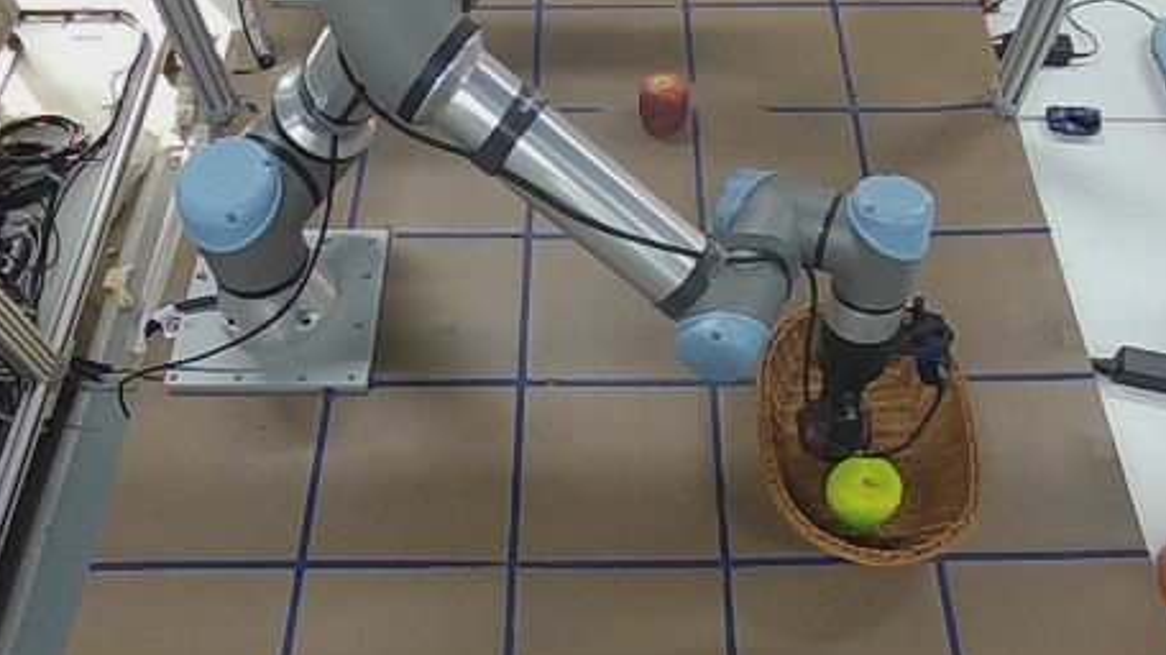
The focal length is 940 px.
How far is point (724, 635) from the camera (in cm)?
102.4
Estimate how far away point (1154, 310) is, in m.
1.326
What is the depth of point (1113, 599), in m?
1.035
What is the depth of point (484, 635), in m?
1.025
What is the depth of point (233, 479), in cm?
111.6
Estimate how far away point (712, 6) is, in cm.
154.9
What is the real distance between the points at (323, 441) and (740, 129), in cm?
75.4
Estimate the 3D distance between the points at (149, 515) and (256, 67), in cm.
75.3
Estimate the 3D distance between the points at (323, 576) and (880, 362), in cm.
64.7
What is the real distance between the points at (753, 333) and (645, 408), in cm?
37.2
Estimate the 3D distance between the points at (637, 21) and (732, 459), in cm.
80.0
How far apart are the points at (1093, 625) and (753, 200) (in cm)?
59.6
